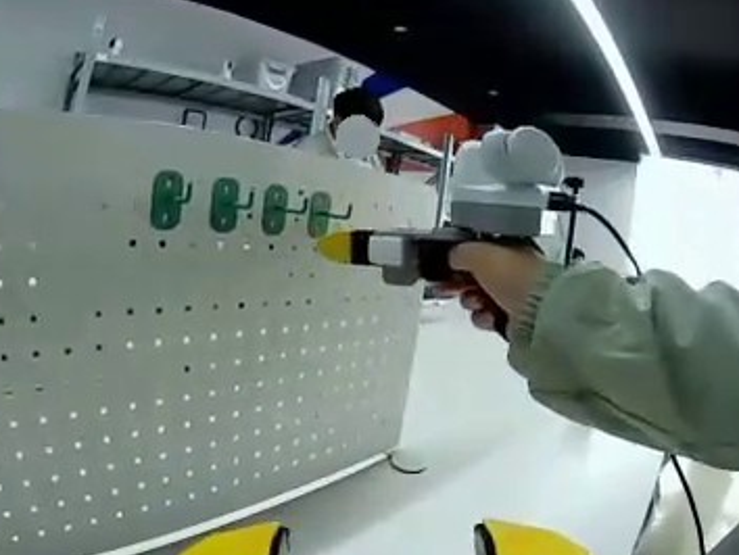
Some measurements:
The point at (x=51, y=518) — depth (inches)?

Approx. 9.8 in

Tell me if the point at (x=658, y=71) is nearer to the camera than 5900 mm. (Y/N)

Y

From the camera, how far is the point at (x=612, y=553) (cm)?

Approx. 37.1 cm

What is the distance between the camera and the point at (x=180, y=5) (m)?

Approx. 2.425 m

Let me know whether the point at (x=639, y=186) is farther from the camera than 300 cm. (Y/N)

Y

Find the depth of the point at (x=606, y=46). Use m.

Approx. 2.476 m

